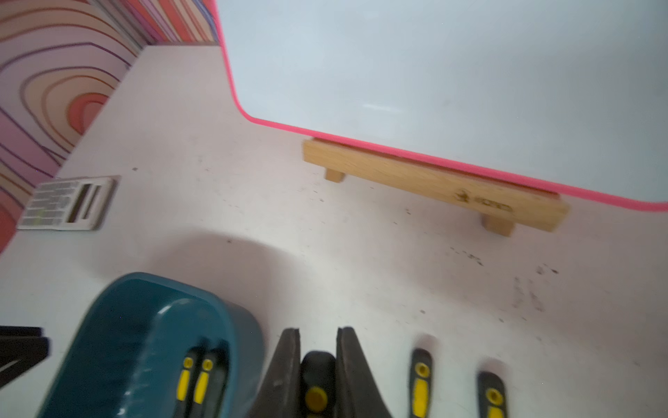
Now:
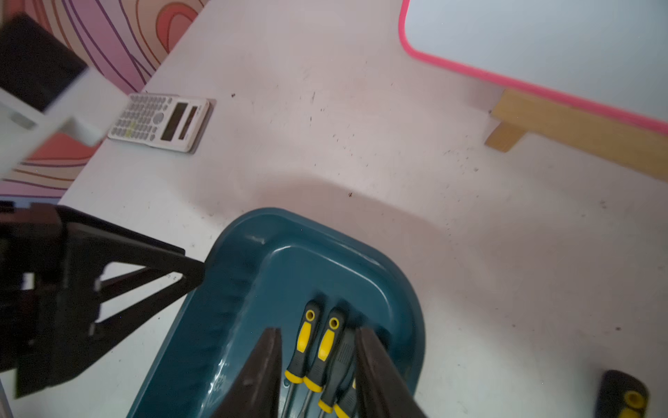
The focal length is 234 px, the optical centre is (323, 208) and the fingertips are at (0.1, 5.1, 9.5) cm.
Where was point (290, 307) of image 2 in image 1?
[176, 358]
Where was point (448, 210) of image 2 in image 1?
[302, 238]
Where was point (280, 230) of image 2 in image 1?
[160, 288]
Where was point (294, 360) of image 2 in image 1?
[177, 409]
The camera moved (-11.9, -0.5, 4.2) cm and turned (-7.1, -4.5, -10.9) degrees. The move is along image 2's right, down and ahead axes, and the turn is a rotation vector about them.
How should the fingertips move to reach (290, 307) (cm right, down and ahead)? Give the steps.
In image 1: (176, 358)
Lens distortion: small
Without the rotation = (176, 358) rotated by (7.1, 4.5, 10.9) degrees = (188, 289)
Disparity in x = 188 - 290 = -102 px
Pixels from centre = 188 - 323 = -135 px
Depth = (focal length * move right - pixels from centre * move ahead) / disparity = (234 * (-11.9) - (-135) * 4.2) / (-102) = (-2784.6 - (-567)) / (-102) = -2217.6 / (-102) = 21.7 cm
Right of the camera ~ -3.1 cm
Down from the camera ~ 8.5 cm
Offset = (right, down, depth) - fingertips = (-3.1, 8.5, 21.7) - (0.1, 5.1, 9.5) = (-3.2, 3.4, 12.2) cm
Would the fingertips close on that exact spot? no
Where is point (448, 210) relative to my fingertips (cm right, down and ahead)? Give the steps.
In image 1: (302, 238)
Lens distortion: small
Without the rotation = (302, 238) rotated by (7.1, 4.5, 10.9) degrees = (318, 206)
Disparity in x = 318 - 448 = -130 px
Pixels from centre = 318 - 323 = -5 px
Depth = (focal length * move right - pixels from centre * move ahead) / disparity = (234 * (-11.9) - (-5) * 4.2) / (-130) = (-2784.6 - (-21)) / (-130) = -2763.6 / (-130) = 21.3 cm
Right of the camera = (x - centre x) * depth / focal length = (448 - 323) * 21.3 / 234 = 11.4 cm
Down from the camera = (y - centre y) * depth / focal length = (210 - 208) * 21.3 / 234 = 0.2 cm
Offset = (right, down, depth) - fingertips = (11.4, 0.2, 21.3) - (0.1, 5.1, 9.5) = (11.3, -4.9, 11.8) cm
Would the fingertips close on that exact spot? no
